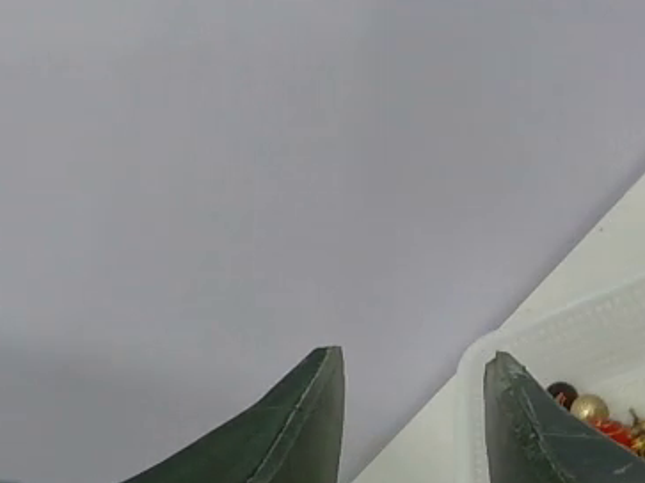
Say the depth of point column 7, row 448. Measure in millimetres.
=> Approximately 726 mm.
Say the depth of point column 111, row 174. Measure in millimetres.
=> Approximately 677 mm.
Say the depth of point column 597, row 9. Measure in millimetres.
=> Approximately 782 mm.
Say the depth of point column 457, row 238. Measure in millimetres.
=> Approximately 818 mm.
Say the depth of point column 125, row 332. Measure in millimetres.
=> Approximately 728 mm.
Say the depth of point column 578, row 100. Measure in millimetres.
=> Approximately 812 mm.
